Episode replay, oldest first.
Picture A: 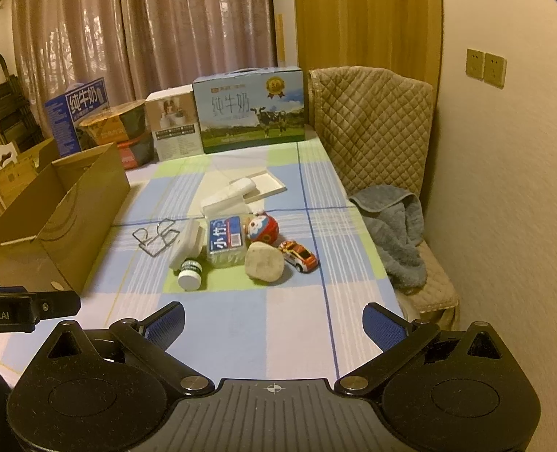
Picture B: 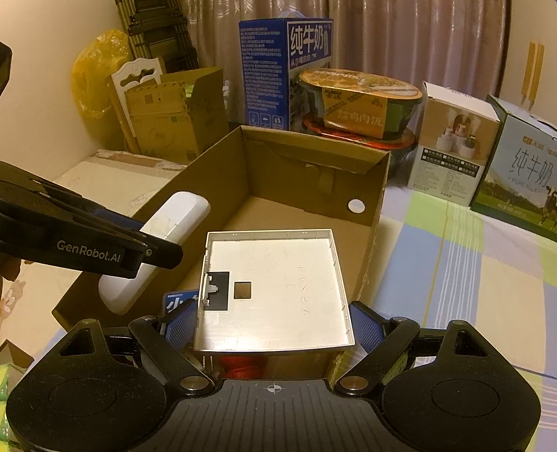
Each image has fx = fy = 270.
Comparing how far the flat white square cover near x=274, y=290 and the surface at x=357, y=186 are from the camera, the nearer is the flat white square cover near x=274, y=290.
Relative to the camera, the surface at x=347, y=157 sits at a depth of 329 millimetres.
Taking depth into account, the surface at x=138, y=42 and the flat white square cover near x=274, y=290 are 1716 millimetres apart.
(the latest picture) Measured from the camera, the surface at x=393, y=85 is 382 millimetres away.
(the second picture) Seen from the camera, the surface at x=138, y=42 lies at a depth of 1168 millimetres.
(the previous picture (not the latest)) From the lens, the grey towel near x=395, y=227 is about 782 millimetres away.
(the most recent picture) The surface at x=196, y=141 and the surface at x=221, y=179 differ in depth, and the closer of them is the surface at x=221, y=179.
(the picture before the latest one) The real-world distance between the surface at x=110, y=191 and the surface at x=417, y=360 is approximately 590 millimetres.
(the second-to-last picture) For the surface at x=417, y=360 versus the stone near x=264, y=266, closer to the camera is the surface at x=417, y=360.
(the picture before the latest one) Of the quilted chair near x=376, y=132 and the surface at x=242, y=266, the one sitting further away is the quilted chair near x=376, y=132.
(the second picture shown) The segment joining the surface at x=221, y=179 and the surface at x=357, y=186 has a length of 185 millimetres.
